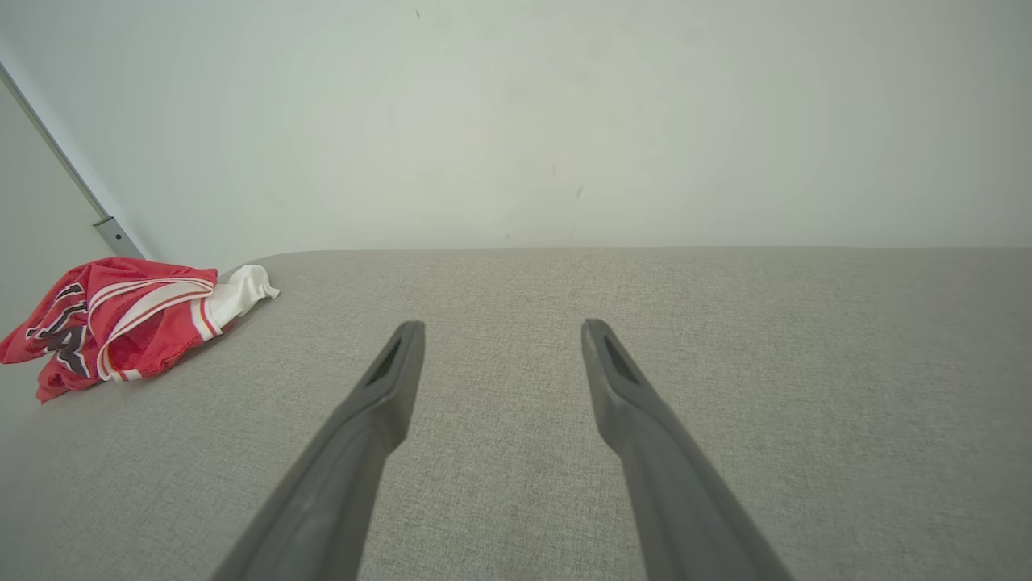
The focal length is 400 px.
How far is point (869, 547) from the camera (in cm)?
15.8
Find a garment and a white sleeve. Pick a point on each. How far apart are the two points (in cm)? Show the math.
Garment: pixel (131, 309), depth: about 35.3 cm
White sleeve: pixel (235, 297), depth: about 38.8 cm
Gap in the image plane: about 7.8 cm
Depth gap = 38.8 - 35.3 = 3.5 cm
Straight-line distance = sqrt(gap in the image plane^2 + depth gap^2) = sqrt(7.8^2 + 3.5^2) = 8.5 cm
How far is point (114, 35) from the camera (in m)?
0.61
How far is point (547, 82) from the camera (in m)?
0.48
